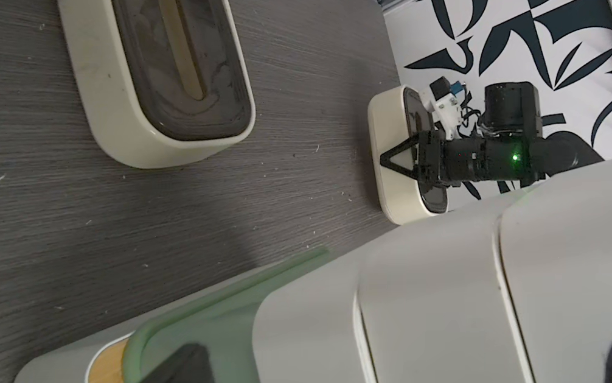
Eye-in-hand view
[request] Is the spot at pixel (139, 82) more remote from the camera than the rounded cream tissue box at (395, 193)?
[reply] no
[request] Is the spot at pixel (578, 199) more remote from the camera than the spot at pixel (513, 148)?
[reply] no
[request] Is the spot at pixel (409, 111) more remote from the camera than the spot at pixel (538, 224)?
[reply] yes
